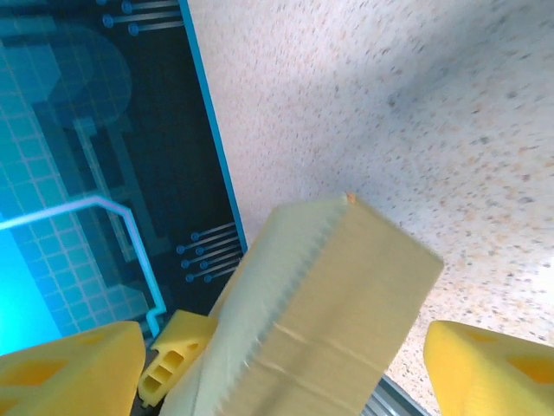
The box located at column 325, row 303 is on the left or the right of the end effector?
Right for the box located at column 325, row 303.
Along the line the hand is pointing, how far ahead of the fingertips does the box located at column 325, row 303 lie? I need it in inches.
The box located at column 325, row 303 is 0.3 inches ahead.
